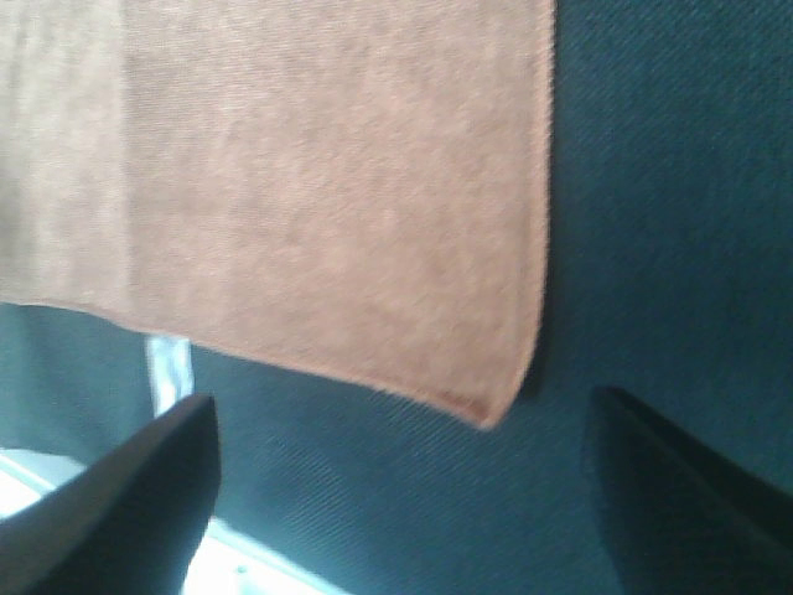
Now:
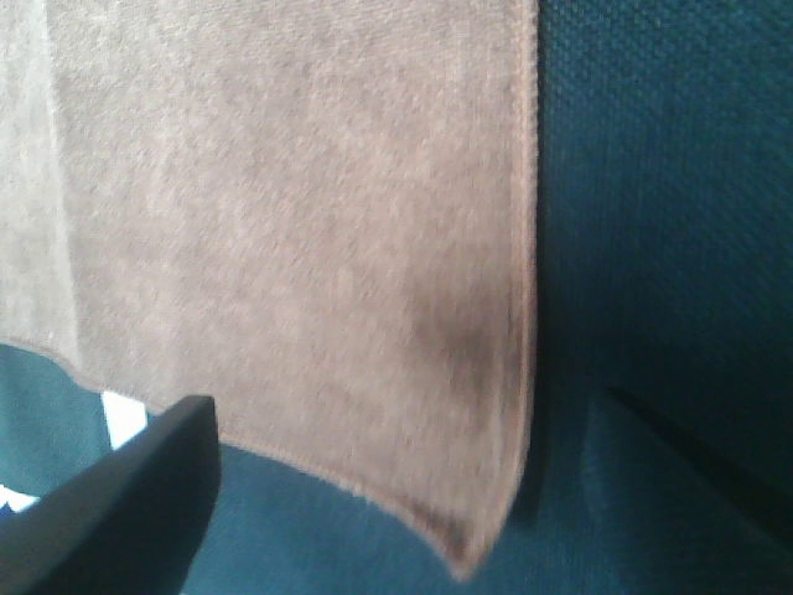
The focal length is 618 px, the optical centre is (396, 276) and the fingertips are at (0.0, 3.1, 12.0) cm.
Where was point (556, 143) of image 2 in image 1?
[568, 102]
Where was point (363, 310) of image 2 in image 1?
[403, 242]
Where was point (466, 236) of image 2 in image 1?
[494, 176]
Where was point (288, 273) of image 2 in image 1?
[337, 217]
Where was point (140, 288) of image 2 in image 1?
[195, 239]
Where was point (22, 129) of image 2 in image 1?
[77, 106]
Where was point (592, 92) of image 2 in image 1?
[594, 66]
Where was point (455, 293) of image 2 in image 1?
[483, 221]
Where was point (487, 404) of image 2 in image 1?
[505, 307]
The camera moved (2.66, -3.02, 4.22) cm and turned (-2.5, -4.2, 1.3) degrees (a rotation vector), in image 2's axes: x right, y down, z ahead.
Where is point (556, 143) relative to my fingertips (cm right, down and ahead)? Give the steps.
Same point in image 1: (568, 102)
Lens distortion: small
Corrected for the turn = (568, 102) rotated by (2.5, 4.2, -1.3) degrees = (616, 63)
Parallax in y = 63 - 143 = -80 px
Pixels from centre = 63 - 276 = -213 px
Depth = (focal length * move down - pixels from centre * move ahead) / parallax = (618 * (-3.02) - (-213) * 4.22) / (-80) = (-1866.36 - (-898.86)) / (-80) = -967.5 / (-80) = 12.1 cm
Right of the camera = (x - centre x) * depth / focal length = (556 - 396) * 12.1 / 618 = 3.1 cm
Down from the camera = (y - centre y) * depth / focal length = (143 - 276) * 12.1 / 618 = -2.6 cm
From the fingertips = (right, down, depth) - fingertips = (3.1, -2.6, 12.1) - (0.0, 3.1, 12.0) = (3.1, -5.7, 0.1) cm
Between the fingers? no
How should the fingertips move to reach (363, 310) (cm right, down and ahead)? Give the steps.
Same point in image 1: (403, 242)
Lens distortion: small
Corrected for the turn = (403, 242) rotated by (2.5, 4.2, -1.3) degrees = (447, 214)
Parallax in y = 214 - 310 = -96 px
Pixels from centre = 214 - 276 = -62 px
Depth = (focal length * move down - pixels from centre * move ahead) / parallax = (618 * (-3.02) - (-62) * 4.22) / (-96) = (-1866.36 - (-261.64)) / (-96) = -1604.72 / (-96) = 16.7 cm
Right of the camera = (x - centre x) * depth / focal length = (363 - 396) * 16.7 / 618 = -0.9 cm
Down from the camera = (y - centre y) * depth / focal length = (310 - 276) * 16.7 / 618 = 0.9 cm
From the fingertips = (right, down, depth) - fingertips = (-0.9, 0.9, 16.7) - (0.0, 3.1, 12.0) = (-0.9, -2.2, 4.7) cm
Between the fingers? no
